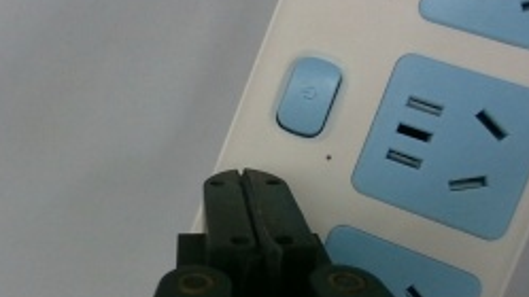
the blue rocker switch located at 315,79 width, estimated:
11 millimetres
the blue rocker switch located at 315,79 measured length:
18 millimetres
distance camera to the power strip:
103 millimetres
